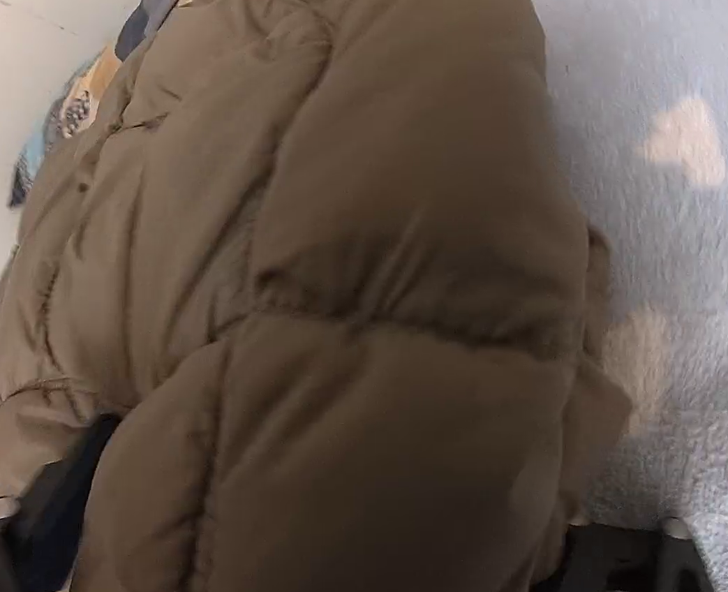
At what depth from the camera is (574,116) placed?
0.374 ft

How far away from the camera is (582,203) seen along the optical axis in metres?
0.104

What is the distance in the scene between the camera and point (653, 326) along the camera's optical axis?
0.265 ft

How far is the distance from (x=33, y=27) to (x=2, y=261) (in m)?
0.749

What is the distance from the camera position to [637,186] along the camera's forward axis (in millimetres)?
93

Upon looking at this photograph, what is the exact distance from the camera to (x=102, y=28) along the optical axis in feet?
2.957

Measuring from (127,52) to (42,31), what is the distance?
83.8cm

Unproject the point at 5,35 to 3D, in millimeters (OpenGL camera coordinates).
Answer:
(-999, 798, -755)

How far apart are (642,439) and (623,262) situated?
0.041 metres

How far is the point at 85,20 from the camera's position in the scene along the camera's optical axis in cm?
85.9

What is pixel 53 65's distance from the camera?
0.887m

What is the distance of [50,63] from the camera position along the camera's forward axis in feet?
2.887

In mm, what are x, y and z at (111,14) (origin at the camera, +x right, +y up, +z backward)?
(-654, 799, -850)

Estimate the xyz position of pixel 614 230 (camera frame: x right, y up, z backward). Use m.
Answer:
(0.064, 0.016, -0.095)

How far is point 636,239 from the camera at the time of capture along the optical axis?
0.293 ft

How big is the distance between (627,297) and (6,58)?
143.7 centimetres
